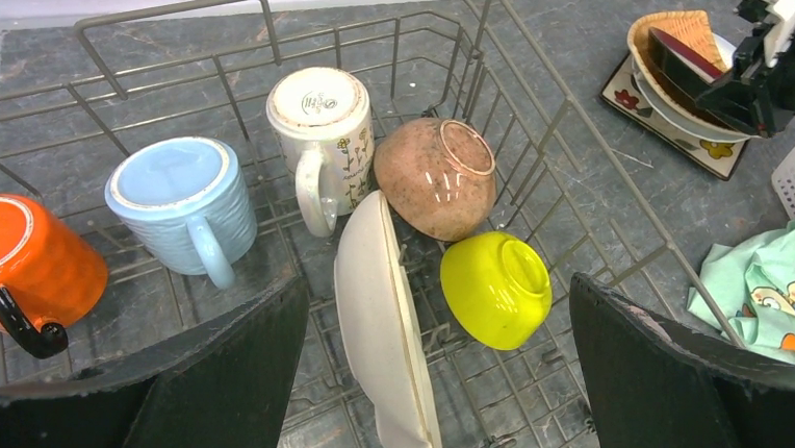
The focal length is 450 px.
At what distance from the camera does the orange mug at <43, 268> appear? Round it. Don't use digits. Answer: thirty-three centimetres
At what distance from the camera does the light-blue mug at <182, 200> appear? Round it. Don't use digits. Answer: thirty-four centimetres
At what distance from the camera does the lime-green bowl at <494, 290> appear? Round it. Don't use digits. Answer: thirty-seven centimetres
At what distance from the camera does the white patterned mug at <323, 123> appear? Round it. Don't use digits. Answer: thirty-six centimetres
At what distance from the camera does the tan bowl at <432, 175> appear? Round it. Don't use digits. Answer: thirty-nine centimetres
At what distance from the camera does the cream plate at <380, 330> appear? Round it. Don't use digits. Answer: twenty-three centimetres
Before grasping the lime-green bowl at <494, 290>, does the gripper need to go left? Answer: nope
